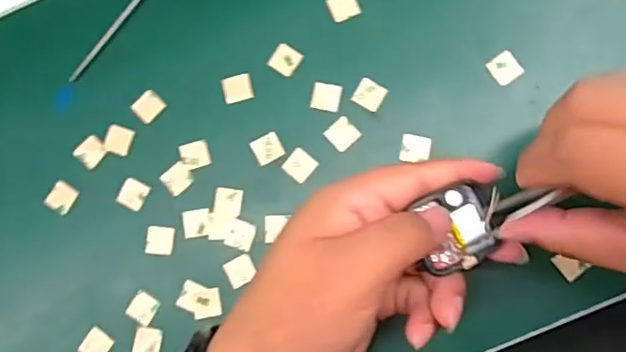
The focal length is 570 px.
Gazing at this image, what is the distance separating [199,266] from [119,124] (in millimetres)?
99

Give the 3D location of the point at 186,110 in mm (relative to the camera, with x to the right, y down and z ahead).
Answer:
(-76, -40, 343)

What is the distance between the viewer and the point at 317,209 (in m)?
0.256

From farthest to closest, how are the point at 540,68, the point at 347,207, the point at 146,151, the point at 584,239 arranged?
1. the point at 146,151
2. the point at 540,68
3. the point at 347,207
4. the point at 584,239

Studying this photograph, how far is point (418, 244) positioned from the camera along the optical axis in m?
0.247

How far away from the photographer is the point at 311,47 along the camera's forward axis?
0.334m

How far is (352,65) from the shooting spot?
33.0 cm

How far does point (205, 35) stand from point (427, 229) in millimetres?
185

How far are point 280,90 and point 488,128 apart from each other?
12.2 cm

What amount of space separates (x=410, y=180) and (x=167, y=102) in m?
0.161

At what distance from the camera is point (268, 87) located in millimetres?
336

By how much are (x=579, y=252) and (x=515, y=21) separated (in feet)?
0.490

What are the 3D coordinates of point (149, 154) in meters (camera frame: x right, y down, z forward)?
(-0.097, -0.013, 0.346)

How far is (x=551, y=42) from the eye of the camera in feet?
1.022

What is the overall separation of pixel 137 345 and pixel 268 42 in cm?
19.2

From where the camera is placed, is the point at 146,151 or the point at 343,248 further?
the point at 146,151

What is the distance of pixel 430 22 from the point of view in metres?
0.325

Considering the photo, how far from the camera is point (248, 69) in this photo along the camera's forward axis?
339mm

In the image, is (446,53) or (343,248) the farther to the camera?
(446,53)

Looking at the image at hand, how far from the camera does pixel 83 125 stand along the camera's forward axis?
1.156ft

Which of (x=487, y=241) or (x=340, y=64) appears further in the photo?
(x=340, y=64)

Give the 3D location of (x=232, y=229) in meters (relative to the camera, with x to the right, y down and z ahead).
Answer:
(-0.046, 0.030, 0.334)

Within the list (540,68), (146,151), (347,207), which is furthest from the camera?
(146,151)
